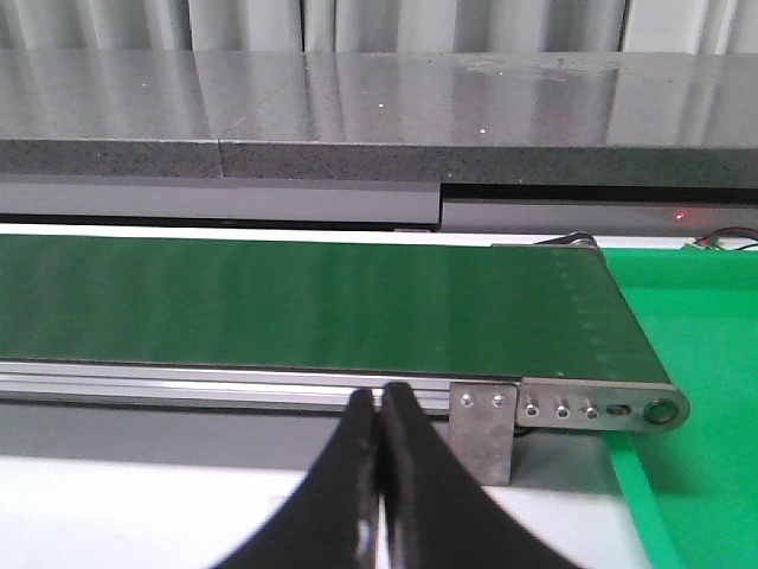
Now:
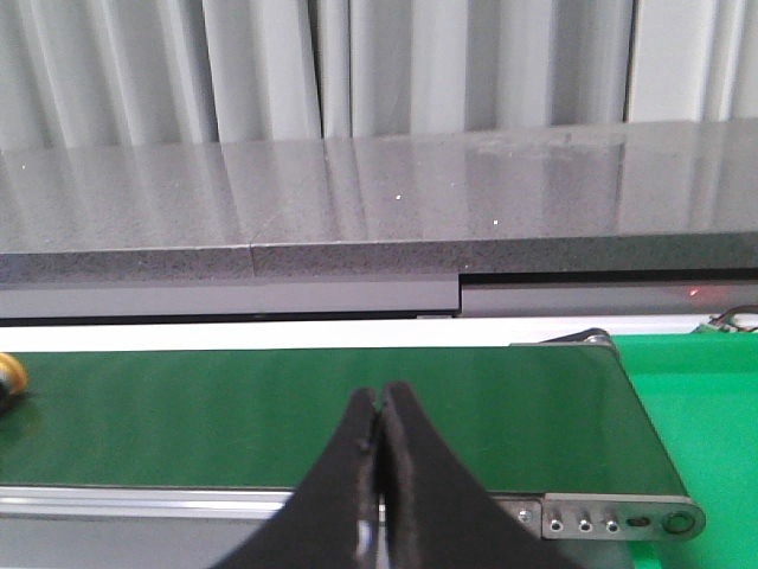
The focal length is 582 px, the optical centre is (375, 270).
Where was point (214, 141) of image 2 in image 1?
[187, 49]
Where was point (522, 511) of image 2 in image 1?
[497, 396]
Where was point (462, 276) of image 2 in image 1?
[444, 187]
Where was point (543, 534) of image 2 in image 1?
[516, 421]
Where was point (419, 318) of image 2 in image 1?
[397, 231]
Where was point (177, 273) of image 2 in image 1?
[139, 168]
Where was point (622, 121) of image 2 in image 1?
[617, 51]
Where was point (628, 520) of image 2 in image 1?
[608, 409]
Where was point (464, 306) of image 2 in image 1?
[445, 220]
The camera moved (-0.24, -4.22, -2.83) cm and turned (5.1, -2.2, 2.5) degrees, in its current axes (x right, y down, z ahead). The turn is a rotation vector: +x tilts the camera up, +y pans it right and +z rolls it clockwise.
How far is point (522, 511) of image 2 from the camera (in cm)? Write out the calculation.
Match in image 1: (497, 396)
Lens distortion: small
Corrected for the turn = (497, 396) rotated by (-5.1, 2.2, -2.5) degrees = (530, 447)
Parallax in y = 447 - 511 = -64 px
Pixels from centre = 447 - 270 = 177 px
Depth = (focal length * move down - pixels from centre * move ahead) / parallax = (582 * (-4.22) - 177 * (-2.83)) / (-64) = (-2456.04 - (-500.91)) / (-64) = -1955.13 / (-64) = 30.5 cm
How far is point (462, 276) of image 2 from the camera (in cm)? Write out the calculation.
Match in image 1: (444, 187)
Lens distortion: small
Corrected for the turn = (444, 187) rotated by (-5.1, 2.2, -2.5) degrees = (464, 236)
Parallax in y = 236 - 276 = -40 px
Pixels from centre = 236 - 270 = -34 px
Depth = (focal length * move down - pixels from centre * move ahead) / parallax = (582 * (-4.22) - (-34) * (-2.83)) / (-40) = (-2456.04 - 96.22) / (-40) = -2552.26 / (-40) = 63.8 cm
